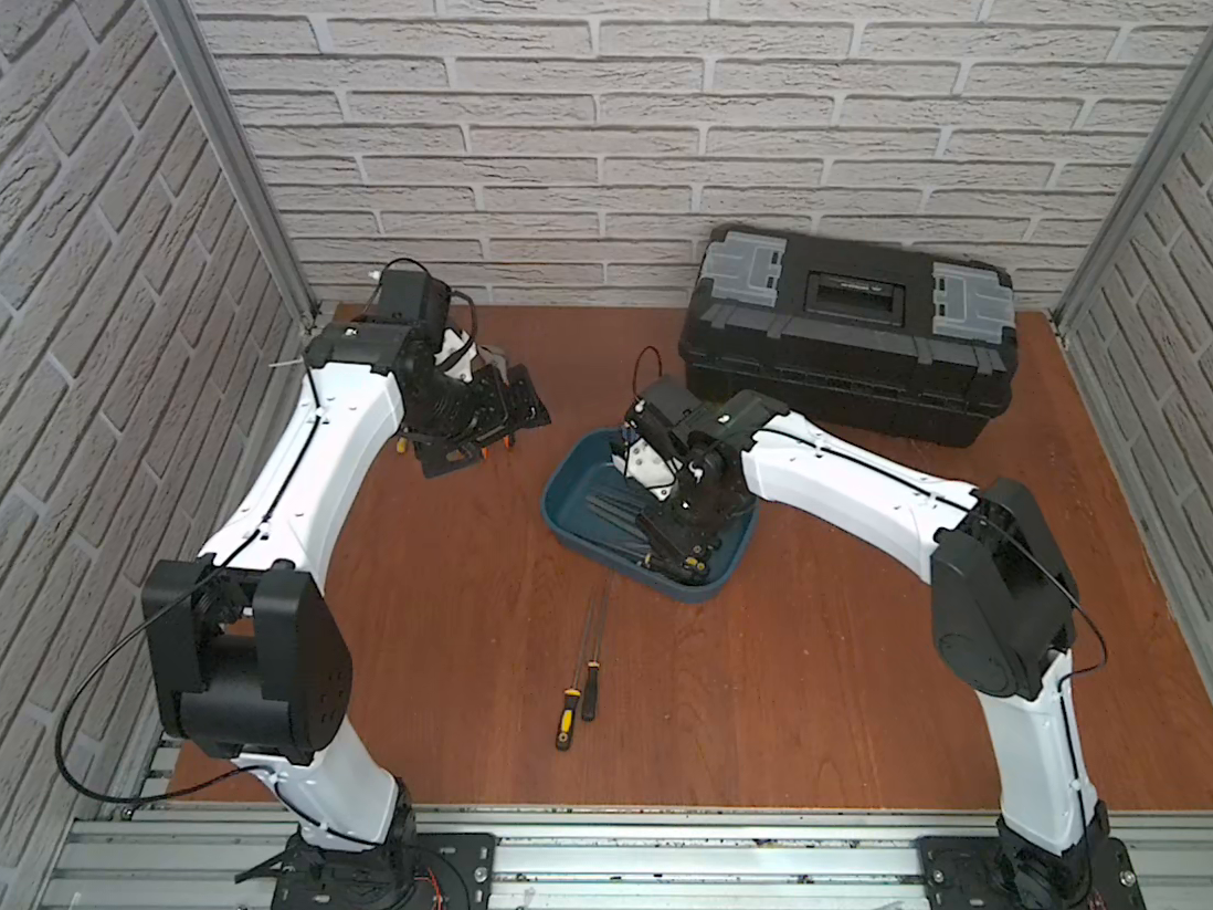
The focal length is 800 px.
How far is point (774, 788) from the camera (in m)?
0.811
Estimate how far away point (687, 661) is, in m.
0.896
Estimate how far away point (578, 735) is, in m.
0.846
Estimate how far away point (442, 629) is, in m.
0.913
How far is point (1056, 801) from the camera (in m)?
0.618
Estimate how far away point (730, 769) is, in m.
0.822
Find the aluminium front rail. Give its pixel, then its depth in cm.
(624, 903), 74.5 cm
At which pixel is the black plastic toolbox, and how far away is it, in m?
(866, 338), 0.972 m
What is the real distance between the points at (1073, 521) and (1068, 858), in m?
0.475
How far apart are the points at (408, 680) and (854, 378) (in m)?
0.631
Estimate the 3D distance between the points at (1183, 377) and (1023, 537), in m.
0.641
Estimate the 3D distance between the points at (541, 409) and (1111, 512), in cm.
75.0
